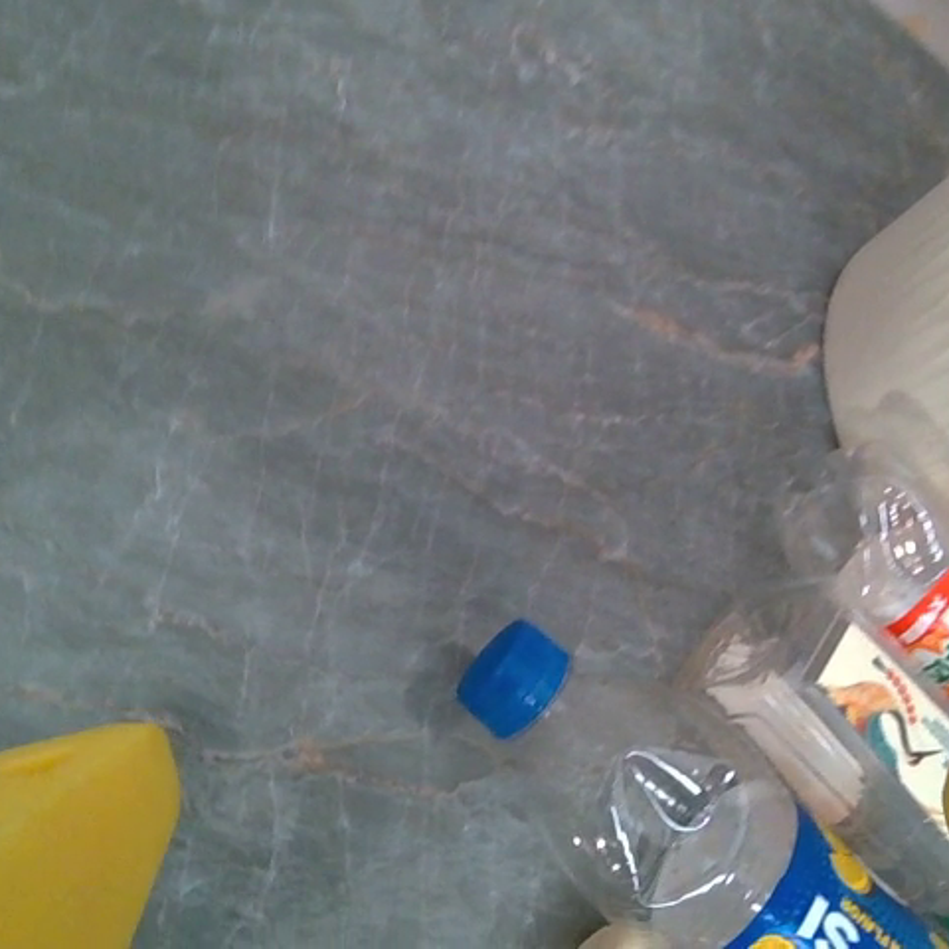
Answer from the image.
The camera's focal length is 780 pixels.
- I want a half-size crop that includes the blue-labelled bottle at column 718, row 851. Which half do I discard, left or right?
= left
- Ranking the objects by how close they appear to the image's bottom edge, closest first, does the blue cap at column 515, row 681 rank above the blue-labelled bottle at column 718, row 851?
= no
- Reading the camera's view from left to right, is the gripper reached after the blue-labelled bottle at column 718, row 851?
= no
